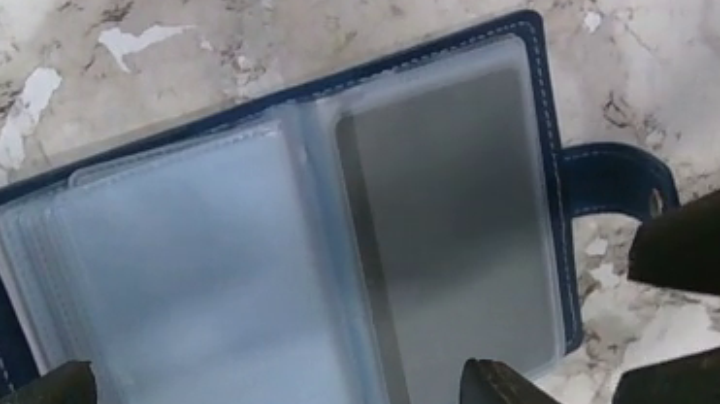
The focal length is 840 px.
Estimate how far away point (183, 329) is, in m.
0.188
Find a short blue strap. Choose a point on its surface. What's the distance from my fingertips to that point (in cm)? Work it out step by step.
Where the fingertips would meet: at (277, 378), depth ≈ 14.9 cm
Short blue strap: at (616, 179), depth ≈ 23.1 cm
Forward = object depth - fingertip depth = 23.1 - 14.9 = 8.2 cm
Right of the fingertips ≈ 8.9 cm
Down from the fingertips ≈ -4.4 cm
Distance = √(forward² + right² + down²) = √(8.2² + 8.9² + (-4.4)²) = 12.9 cm
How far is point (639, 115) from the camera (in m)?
0.253
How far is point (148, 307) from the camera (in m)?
0.183
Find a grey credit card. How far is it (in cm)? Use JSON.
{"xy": [439, 144], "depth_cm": 20.9}
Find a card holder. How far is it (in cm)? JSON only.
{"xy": [278, 261], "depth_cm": 19.4}
